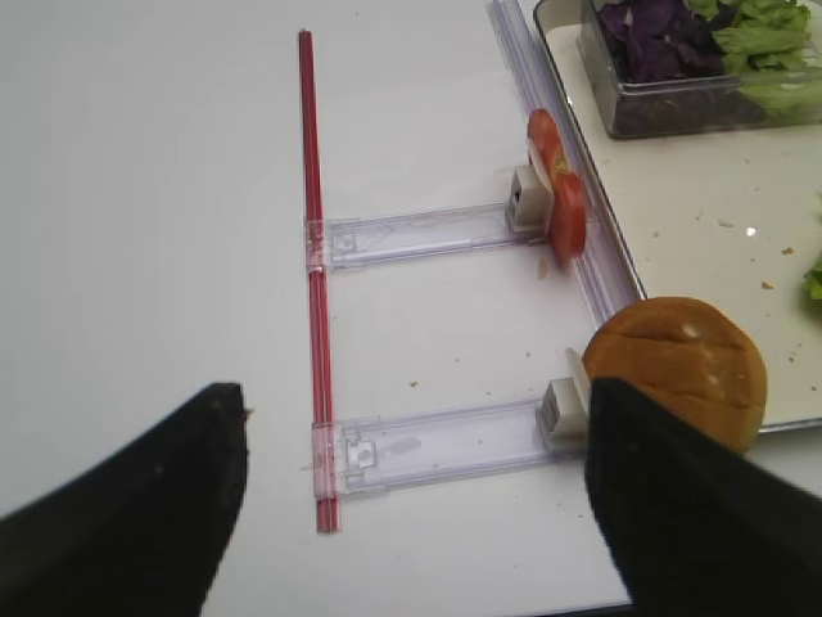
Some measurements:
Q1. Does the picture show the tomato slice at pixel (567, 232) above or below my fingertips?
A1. above

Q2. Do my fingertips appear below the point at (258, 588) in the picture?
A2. no

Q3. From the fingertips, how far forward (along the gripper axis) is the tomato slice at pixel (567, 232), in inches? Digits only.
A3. 9.3

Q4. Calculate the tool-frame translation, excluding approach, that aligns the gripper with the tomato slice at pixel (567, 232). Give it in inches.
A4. right by 3.5 / down by 1.4

